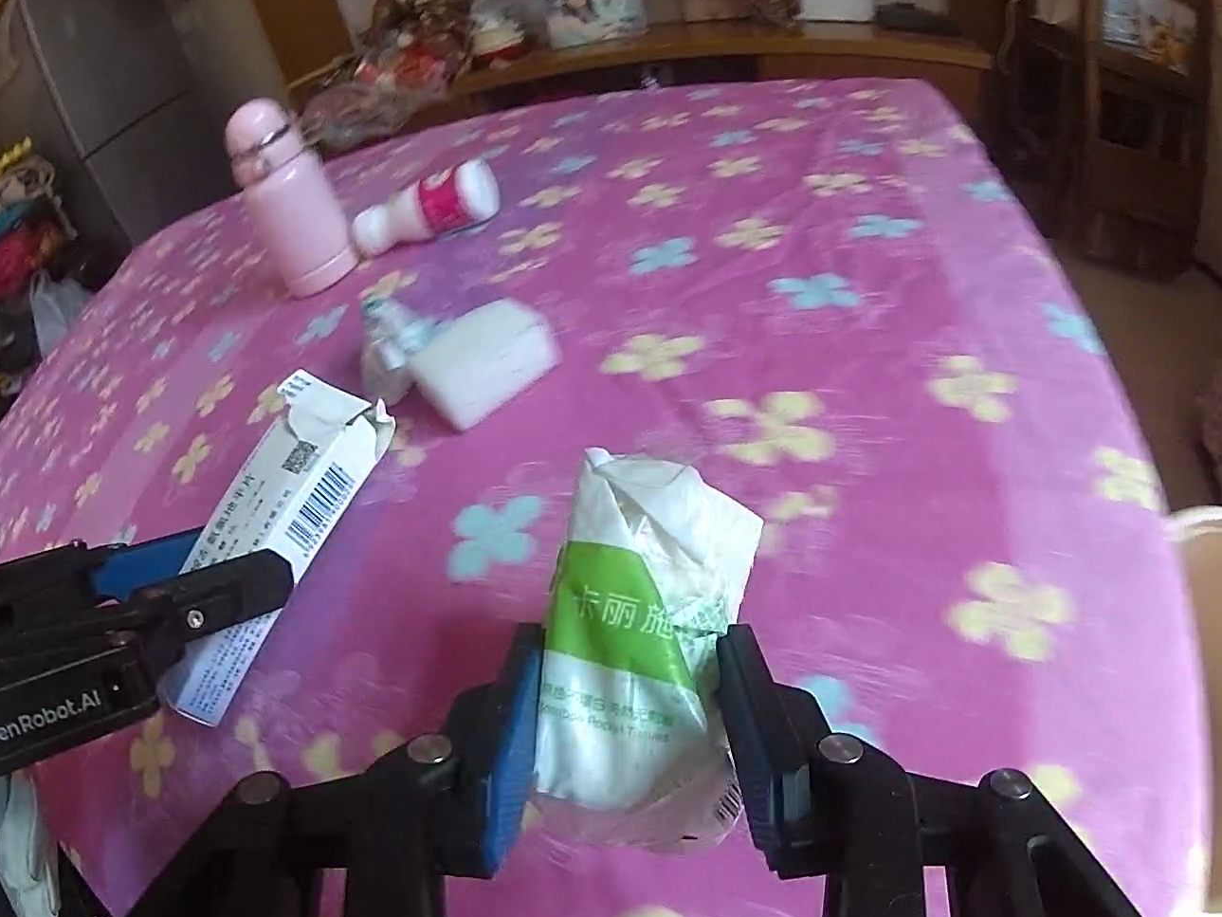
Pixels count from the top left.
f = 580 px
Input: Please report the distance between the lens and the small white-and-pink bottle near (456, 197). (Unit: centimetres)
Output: 37 centimetres
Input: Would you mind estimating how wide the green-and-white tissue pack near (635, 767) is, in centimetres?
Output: 3 centimetres
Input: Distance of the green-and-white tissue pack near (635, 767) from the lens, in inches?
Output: 4 inches
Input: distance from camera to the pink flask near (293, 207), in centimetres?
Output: 35 centimetres
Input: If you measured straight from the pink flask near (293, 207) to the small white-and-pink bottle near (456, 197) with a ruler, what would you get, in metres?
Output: 0.13 metres
